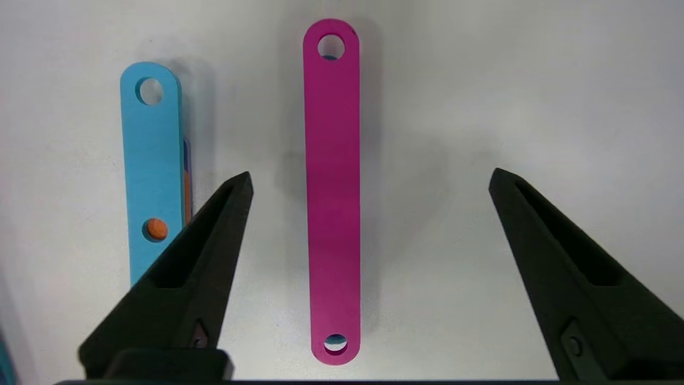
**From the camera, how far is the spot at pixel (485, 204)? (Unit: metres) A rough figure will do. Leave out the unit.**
0.15

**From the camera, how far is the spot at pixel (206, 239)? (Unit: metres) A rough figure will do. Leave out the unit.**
0.10

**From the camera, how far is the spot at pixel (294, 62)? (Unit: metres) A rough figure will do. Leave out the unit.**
0.13

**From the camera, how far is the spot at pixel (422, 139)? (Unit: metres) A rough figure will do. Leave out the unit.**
0.14

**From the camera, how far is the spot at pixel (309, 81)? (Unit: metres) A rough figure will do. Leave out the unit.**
0.12

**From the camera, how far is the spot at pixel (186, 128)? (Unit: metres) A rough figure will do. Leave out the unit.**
0.14

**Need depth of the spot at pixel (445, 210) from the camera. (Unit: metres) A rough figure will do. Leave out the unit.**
0.15

